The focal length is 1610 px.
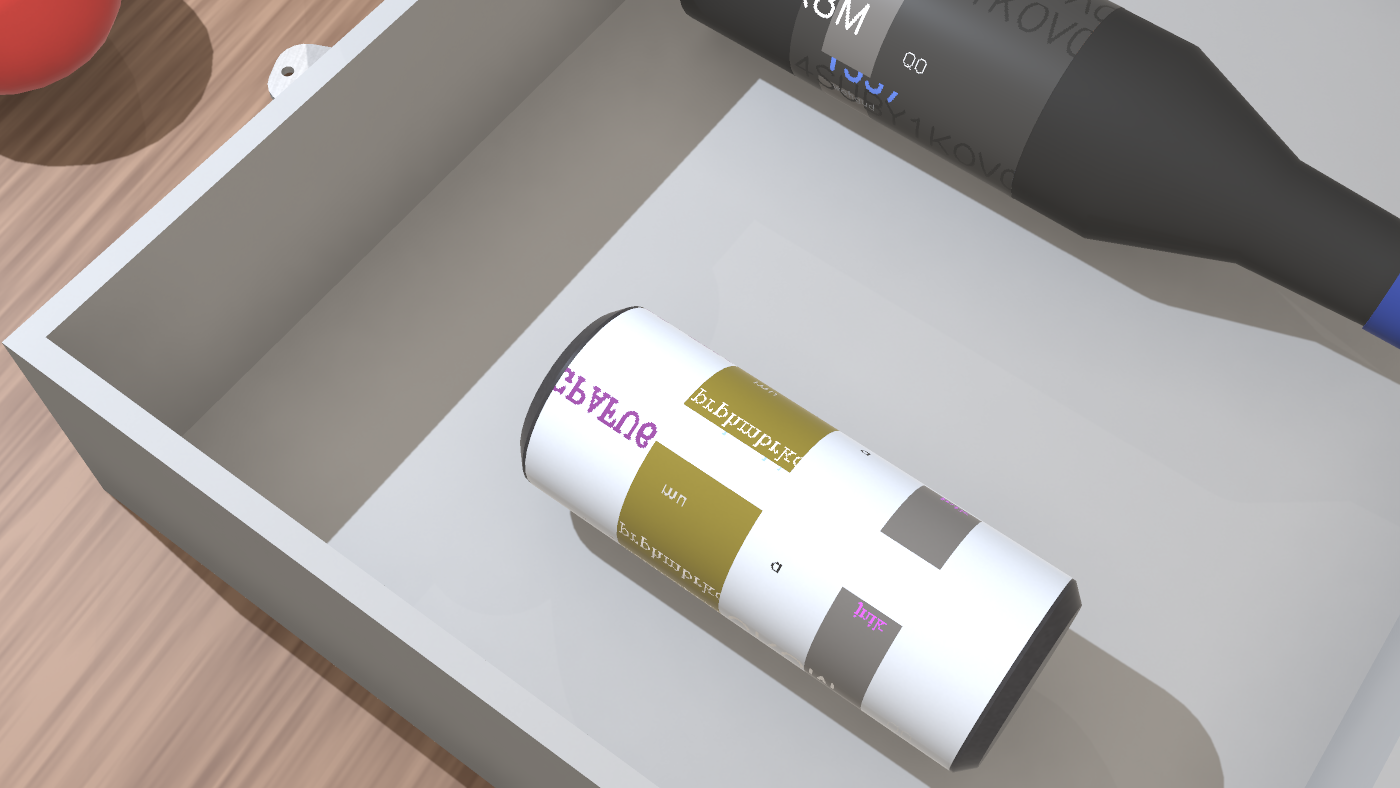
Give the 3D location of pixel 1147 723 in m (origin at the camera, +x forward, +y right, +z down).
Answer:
(0.398, 0.110, 0.081)

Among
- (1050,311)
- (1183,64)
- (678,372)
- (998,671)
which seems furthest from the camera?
(1050,311)

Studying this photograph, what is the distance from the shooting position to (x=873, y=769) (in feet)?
1.283

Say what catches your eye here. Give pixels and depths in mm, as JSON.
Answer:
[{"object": "can", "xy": [797, 533], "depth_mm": 366}]

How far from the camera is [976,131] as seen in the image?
0.442 m

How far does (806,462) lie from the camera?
37.3 cm

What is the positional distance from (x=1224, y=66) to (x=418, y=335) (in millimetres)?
262

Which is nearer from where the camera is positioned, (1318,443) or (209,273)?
(209,273)

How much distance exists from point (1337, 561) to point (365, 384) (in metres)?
0.263

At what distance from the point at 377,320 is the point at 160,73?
11.9 centimetres

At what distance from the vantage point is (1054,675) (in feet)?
1.323

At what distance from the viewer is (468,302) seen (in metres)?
0.456

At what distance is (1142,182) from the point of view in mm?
425

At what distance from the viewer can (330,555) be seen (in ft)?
1.111

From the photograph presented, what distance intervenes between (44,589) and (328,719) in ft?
0.275

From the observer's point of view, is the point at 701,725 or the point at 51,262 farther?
the point at 51,262

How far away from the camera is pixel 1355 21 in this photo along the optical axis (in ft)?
1.683

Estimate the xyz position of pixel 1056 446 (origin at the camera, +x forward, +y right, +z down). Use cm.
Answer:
(43.6, 9.6, 1.4)
